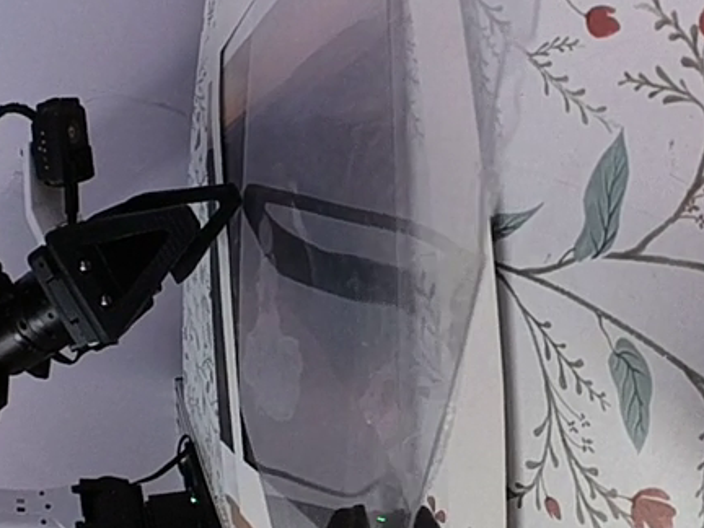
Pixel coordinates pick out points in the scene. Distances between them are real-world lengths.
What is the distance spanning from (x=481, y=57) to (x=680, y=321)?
86 mm

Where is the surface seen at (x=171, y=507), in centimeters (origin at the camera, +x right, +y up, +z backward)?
(-19.9, -26.8, -55.1)

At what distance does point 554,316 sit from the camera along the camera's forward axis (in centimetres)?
12.2

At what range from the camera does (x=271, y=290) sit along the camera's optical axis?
0.30 metres

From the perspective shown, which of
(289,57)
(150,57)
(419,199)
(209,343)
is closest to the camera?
(419,199)

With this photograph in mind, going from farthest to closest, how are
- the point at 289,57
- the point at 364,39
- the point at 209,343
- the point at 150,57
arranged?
the point at 150,57 → the point at 209,343 → the point at 289,57 → the point at 364,39

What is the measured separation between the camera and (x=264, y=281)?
30.9cm

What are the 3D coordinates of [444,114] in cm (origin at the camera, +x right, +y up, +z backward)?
(2.6, 4.3, -15.4)

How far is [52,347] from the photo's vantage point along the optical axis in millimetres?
324

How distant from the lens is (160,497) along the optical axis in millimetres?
556

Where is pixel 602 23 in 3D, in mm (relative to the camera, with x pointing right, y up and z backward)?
(53, 51, -103)

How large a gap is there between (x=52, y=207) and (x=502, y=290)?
0.926ft

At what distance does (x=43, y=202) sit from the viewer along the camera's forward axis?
30.2cm

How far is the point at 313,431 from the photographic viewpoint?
9.81 inches

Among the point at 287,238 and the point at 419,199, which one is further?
the point at 287,238

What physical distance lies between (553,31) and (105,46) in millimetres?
574

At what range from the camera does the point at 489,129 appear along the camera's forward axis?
138 millimetres

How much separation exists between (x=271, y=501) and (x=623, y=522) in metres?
0.26

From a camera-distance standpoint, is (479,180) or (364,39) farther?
(364,39)

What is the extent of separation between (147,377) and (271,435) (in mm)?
475

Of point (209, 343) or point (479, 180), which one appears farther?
point (209, 343)

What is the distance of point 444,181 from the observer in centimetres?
15.5

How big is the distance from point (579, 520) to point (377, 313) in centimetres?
10.0
